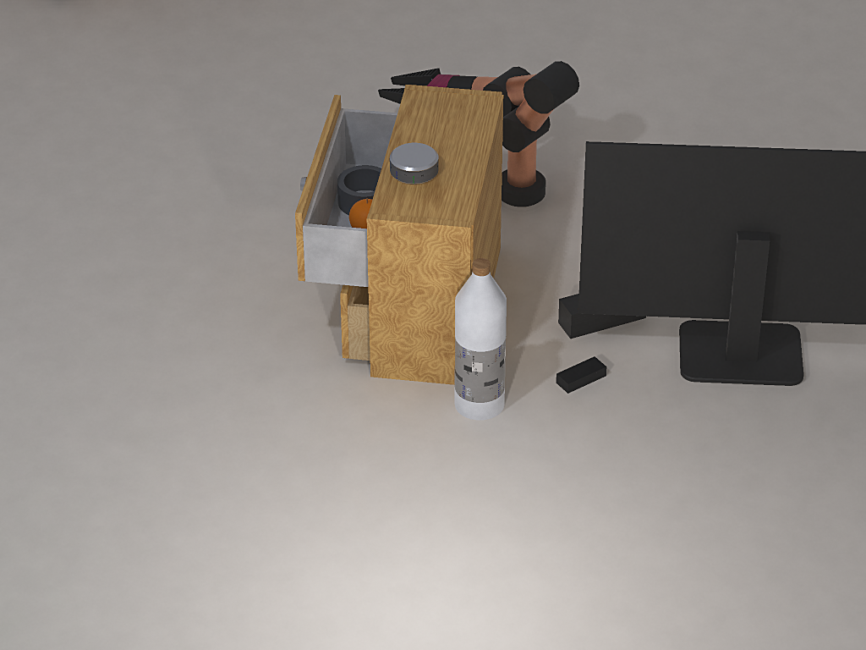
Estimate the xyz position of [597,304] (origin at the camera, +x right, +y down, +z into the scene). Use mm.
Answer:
(294, -37, 4241)

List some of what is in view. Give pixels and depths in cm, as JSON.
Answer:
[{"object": "bottle", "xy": [480, 345], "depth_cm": 405.1}, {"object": "monitor", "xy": [726, 249], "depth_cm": 414.7}]

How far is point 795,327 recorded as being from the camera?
434.1 centimetres

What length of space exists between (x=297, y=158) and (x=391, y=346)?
0.73m

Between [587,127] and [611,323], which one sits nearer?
[611,323]

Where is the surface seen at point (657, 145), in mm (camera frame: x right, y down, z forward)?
(381, -305, 4024)

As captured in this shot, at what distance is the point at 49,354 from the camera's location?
14.113 feet

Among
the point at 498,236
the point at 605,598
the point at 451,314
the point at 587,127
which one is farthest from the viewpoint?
the point at 587,127

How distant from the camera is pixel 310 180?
415.1 cm

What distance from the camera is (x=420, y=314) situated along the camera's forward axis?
163.10 inches

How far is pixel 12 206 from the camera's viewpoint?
4659mm

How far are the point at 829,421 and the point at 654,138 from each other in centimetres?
91.4

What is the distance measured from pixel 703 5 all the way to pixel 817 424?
141.5 centimetres

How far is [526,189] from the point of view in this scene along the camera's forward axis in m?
4.64

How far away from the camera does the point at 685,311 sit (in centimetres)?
423.8

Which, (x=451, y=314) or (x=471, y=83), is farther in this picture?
(x=471, y=83)

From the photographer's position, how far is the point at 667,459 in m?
4.07

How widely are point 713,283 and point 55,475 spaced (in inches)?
47.11
